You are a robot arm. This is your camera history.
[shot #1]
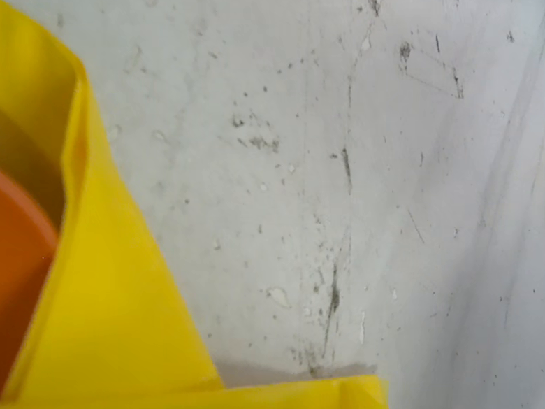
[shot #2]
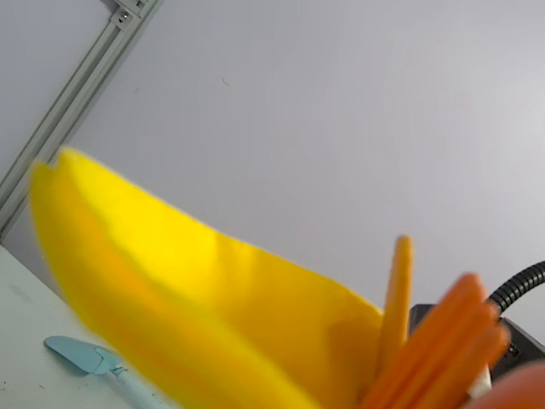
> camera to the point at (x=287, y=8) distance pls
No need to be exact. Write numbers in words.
Seventy-six centimetres
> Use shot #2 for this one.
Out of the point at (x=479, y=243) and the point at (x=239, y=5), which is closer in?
The point at (x=479, y=243)
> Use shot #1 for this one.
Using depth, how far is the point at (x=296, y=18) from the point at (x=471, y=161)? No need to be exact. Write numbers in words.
Eleven centimetres
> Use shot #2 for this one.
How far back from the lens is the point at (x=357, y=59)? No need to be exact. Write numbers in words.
Seventy-two centimetres
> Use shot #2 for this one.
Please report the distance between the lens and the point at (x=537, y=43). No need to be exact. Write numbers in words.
Sixty-five centimetres
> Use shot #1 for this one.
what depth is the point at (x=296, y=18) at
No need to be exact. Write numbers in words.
Fourteen centimetres
